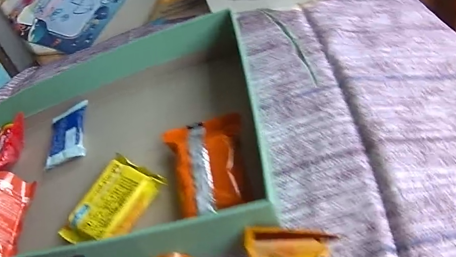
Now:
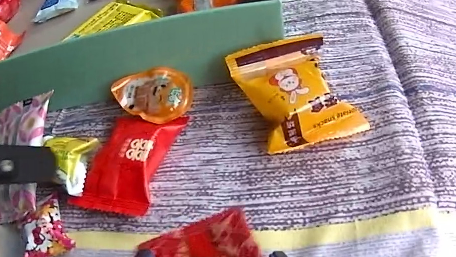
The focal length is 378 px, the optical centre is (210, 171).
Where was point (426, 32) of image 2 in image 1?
[419, 161]
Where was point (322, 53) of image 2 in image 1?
[320, 215]
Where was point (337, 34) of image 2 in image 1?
[331, 185]
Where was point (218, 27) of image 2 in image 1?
[217, 227]
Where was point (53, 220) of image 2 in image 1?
out of view
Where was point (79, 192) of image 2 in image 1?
out of view
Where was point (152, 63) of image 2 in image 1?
[164, 250]
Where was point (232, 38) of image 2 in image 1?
[232, 231]
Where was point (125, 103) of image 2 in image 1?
out of view
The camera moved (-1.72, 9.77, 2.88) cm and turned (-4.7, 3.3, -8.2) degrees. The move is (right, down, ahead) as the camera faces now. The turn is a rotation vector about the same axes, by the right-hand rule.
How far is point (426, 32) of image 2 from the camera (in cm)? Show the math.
Match in image 1: (419, 161)
Lens distortion: too large to triangulate
Depth by eye ≈ 23.6 cm
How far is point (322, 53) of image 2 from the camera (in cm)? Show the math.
Match in image 1: (320, 215)
Lens distortion: too large to triangulate
Depth by eye ≈ 24.1 cm
